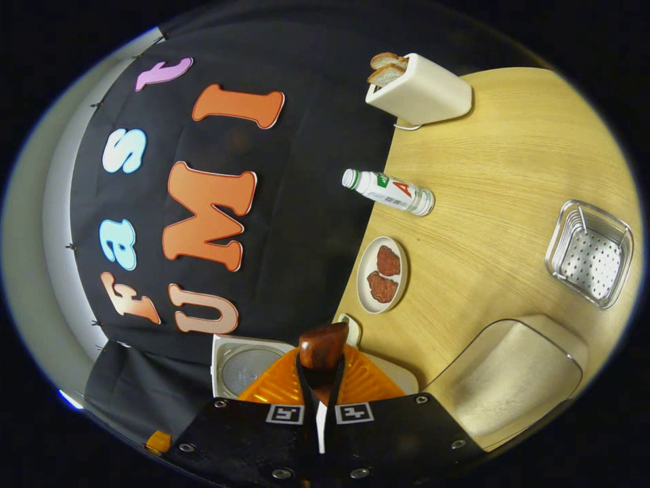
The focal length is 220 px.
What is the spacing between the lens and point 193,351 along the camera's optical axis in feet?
2.756

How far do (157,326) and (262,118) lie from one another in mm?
1131

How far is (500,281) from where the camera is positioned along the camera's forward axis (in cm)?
23.2

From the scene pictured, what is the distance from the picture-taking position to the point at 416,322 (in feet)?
1.284

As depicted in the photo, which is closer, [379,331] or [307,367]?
[307,367]

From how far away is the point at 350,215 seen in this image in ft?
2.546

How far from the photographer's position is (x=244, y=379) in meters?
0.394

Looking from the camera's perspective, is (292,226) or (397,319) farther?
(292,226)

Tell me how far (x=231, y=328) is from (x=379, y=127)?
3.673ft

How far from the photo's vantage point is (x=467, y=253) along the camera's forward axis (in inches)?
12.13

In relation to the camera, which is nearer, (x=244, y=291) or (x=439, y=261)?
(x=439, y=261)

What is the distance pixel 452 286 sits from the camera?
0.326 metres

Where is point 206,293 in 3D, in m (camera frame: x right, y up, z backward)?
(-0.474, -0.221, -0.759)

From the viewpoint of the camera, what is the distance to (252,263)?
0.758 metres

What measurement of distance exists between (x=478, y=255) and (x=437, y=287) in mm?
110

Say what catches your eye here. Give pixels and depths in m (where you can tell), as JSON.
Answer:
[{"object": "table", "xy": [491, 170], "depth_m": 0.262}, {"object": "metal chopstick holder", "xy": [591, 253]}, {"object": "clear rice container", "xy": [504, 379]}, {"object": "wooden spoon", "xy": [323, 346], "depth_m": 0.101}]

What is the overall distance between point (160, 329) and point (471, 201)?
4.239 ft

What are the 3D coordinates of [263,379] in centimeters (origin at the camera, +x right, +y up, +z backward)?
(-3.0, -7.6, -8.6)
